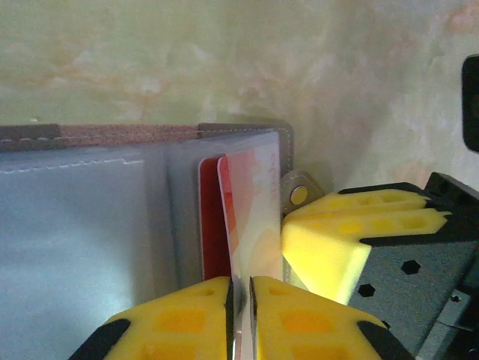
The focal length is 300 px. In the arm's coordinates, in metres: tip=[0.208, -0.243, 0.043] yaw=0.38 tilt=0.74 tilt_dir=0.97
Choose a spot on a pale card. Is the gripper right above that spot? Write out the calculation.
Pale card: at (255, 202)
Spot straight below the gripper: (234, 267)
Offset right in the picture ≈ 0.014 m
Offset up in the picture ≈ 0.019 m
Picture right, in the arm's axes = (cos(yaw), sin(yaw)) = (cos(0.38), sin(0.38)) = (0.929, 0.371)
Picture up, in the arm's axes = (-sin(yaw), cos(yaw)) = (-0.371, 0.929)
Move = offset right × picture right + offset up × picture up = 0.014 × (0.929, 0.371) + 0.019 × (-0.371, 0.929) = (0.006, 0.023) m
New position = tip + move = (0.208, -0.243) + (0.006, 0.023) = (0.214, -0.220) m
Length of the move = √(0.006² + 0.023²) = 0.024 m
Lined up (within 0.02 m)? 0.024 ≥ 0.02, so no
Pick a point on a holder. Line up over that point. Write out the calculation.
Holder: at (75, 226)
Spot straight below the gripper: (234, 267)
Offset right in the picture ≈ -0.044 m
Offset up in the picture ≈ 0.017 m
Picture right, in the arm's axes = (cos(yaw), sin(yaw)) = (cos(0.38), sin(0.38)) = (0.929, 0.371)
Picture up, in the arm's axes = (-sin(yaw), cos(yaw)) = (-0.371, 0.929)
Move = offset right × picture right + offset up × picture up = -0.044 × (0.929, 0.371) + 0.017 × (-0.371, 0.929) = (-0.047, -0.001) m
New position = tip + move = (0.208, -0.243) + (-0.047, -0.001) = (0.161, -0.244) m
Length of the move = √((-0.047)² + (-0.001)²) = 0.047 m
Lined up to begin with (within 0.02 m)? 0.047 ≥ 0.02, so no
